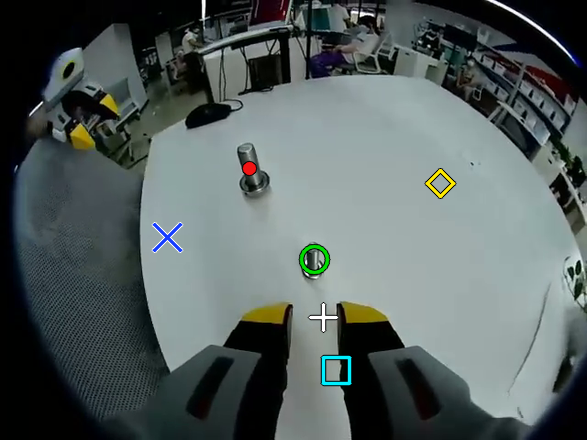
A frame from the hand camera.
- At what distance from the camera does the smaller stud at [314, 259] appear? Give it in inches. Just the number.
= 6.0
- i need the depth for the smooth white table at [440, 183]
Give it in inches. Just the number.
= 9.9
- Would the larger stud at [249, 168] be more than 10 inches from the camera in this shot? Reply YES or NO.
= NO.
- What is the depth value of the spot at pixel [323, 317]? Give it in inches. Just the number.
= 6.3
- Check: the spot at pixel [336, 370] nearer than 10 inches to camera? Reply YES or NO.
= YES.
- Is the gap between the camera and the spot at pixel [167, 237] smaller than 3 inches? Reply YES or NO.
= NO.
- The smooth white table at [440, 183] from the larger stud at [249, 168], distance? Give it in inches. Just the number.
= 11.0
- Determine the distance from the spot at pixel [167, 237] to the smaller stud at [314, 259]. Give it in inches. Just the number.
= 7.6
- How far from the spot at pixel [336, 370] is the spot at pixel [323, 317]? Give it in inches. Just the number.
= 2.2
